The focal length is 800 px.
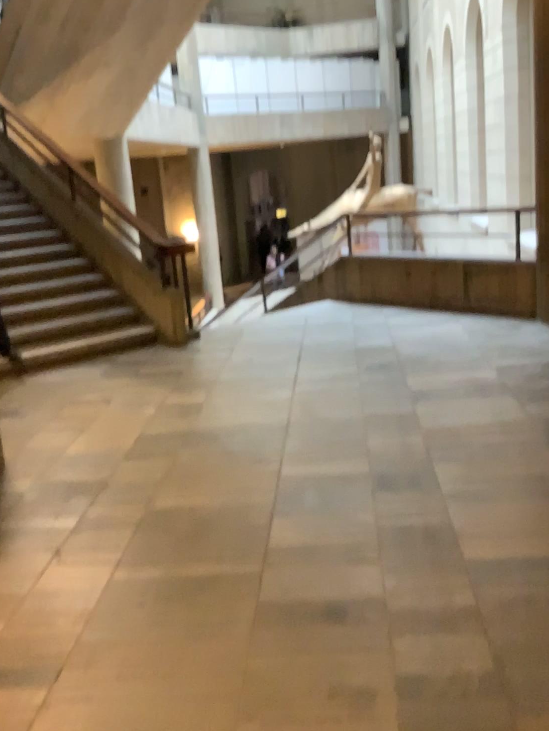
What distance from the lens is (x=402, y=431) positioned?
181 inches

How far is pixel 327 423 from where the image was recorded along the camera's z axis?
15.9 ft

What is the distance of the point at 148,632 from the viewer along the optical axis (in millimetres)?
2776

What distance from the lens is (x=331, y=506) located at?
3.67m

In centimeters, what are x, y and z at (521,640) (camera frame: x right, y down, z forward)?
(78, 87, 257)

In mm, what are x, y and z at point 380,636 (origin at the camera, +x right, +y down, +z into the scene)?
(346, 890, 2658)

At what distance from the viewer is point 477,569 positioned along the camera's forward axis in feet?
9.88

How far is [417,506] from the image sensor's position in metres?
3.60

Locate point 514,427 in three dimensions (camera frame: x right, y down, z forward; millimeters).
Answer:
(1324, 344, 4454)

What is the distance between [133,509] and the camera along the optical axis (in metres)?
3.80

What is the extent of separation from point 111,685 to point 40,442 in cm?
251

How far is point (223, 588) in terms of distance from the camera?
304cm

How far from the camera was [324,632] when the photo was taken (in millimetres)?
2703
